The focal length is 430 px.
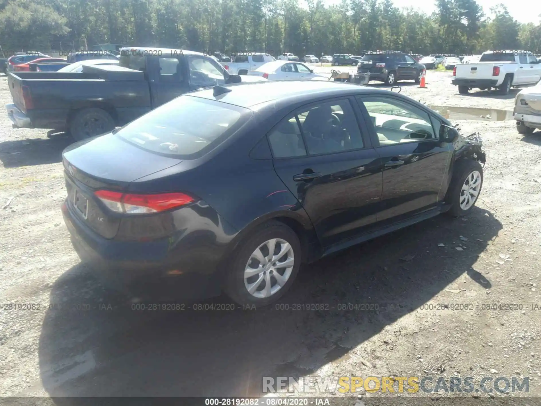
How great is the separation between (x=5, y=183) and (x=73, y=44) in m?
52.8

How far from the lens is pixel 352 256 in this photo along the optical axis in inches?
176

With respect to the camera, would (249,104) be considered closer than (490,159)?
Yes

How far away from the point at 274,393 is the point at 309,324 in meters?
0.76

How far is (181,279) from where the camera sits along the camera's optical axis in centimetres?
301

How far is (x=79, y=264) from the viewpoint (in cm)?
410

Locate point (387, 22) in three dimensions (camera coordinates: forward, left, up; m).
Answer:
(77.52, -21.11, 32.67)

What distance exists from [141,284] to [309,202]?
1.46m

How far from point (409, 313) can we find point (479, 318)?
561 millimetres

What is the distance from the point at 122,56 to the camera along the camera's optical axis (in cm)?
988

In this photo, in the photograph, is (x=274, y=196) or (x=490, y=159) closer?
(x=274, y=196)

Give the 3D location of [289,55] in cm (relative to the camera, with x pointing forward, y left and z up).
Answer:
(6731, -293, 2323)

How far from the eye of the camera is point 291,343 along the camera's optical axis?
10.4 feet

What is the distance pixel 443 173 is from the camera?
16.0ft

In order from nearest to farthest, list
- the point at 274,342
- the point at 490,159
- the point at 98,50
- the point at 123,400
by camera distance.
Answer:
1. the point at 123,400
2. the point at 274,342
3. the point at 490,159
4. the point at 98,50

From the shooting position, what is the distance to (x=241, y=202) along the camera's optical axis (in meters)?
3.12

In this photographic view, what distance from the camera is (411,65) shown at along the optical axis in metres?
25.1

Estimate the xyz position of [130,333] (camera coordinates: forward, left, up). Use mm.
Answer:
(3222, 1055, -979)

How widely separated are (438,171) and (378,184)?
3.63 feet

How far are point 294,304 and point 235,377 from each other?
3.15 ft

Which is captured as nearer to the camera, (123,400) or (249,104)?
(123,400)

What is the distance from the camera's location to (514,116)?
9.75m

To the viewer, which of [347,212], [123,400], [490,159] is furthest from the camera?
[490,159]
